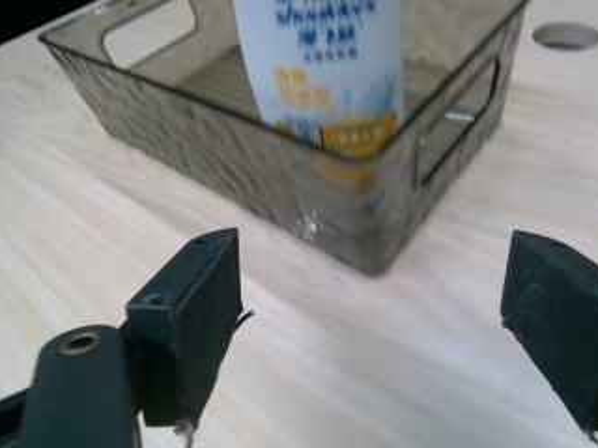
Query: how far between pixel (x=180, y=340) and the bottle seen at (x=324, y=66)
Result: 109 mm
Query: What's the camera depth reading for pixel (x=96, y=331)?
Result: 68 mm
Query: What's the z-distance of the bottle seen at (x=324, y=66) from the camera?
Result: 142 mm
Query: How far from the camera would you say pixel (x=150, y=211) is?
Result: 261 mm
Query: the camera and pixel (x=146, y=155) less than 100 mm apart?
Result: No
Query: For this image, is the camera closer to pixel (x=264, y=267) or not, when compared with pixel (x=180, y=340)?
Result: No
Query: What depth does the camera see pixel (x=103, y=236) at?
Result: 255 mm
